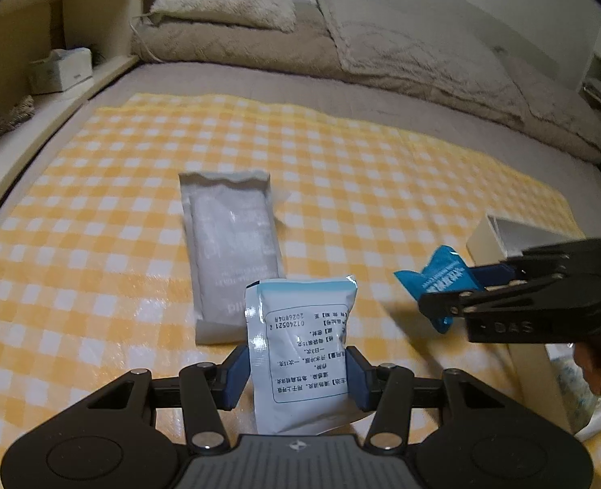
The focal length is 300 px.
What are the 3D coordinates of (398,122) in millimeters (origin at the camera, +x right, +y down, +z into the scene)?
(199, -254, 562)

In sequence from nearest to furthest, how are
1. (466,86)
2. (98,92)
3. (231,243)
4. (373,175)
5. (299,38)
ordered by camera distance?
1. (231,243)
2. (373,175)
3. (98,92)
4. (299,38)
5. (466,86)

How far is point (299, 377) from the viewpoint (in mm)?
131

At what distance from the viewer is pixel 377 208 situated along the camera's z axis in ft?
1.165

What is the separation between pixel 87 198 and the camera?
0.261 metres

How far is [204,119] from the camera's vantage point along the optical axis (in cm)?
41.4

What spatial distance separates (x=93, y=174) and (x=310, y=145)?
0.294 m

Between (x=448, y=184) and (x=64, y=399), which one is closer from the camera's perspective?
(x=64, y=399)

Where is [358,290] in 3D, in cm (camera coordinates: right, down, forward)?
(5.2, 4.0, 26.3)

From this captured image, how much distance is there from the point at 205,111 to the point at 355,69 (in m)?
0.446

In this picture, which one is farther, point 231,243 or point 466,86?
point 466,86

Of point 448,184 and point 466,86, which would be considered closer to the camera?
point 448,184

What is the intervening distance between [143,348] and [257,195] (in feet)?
0.476

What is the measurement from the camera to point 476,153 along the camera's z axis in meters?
0.541

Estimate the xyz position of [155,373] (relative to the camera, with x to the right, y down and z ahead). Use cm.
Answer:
(-9.6, 8.2, 16.9)

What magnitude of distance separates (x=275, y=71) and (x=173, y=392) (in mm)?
754

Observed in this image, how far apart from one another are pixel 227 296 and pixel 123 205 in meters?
0.163

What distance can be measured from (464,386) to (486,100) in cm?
100.3

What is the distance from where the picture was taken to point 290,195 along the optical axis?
335mm

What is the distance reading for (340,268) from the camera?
0.907ft

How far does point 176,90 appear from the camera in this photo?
49.2 centimetres

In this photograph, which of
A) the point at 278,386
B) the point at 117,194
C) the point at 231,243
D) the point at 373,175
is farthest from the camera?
the point at 373,175

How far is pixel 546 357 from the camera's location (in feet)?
0.614
